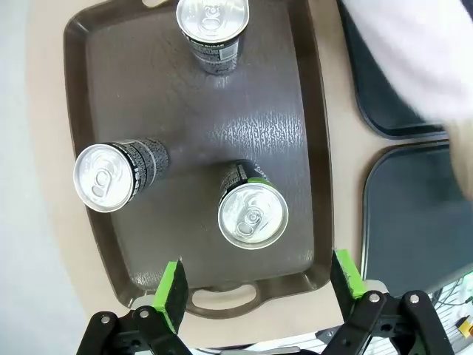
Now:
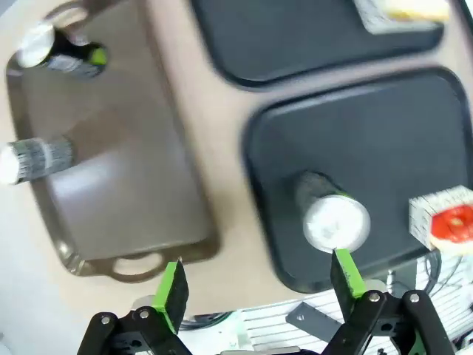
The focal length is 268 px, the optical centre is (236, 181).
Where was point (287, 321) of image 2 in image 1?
[316, 337]
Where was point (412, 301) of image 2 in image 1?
on the gripper
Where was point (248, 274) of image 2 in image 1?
[332, 301]
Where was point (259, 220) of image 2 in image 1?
[358, 252]
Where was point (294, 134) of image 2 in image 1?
[400, 179]
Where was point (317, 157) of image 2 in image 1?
[410, 200]
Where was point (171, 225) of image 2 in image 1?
[276, 256]
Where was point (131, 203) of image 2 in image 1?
hidden
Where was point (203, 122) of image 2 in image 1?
[332, 156]
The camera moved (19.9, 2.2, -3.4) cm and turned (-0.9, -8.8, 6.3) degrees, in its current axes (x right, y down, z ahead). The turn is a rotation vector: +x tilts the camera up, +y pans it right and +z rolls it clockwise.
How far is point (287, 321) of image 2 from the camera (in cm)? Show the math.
In image 1: (316, 337)
Lens distortion: too large to triangulate
Depth by eye ~ 55.5 cm
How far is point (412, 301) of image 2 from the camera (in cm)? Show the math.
In image 1: it moves with the camera, so can't triangulate
Depth by eye ~ 8.2 cm
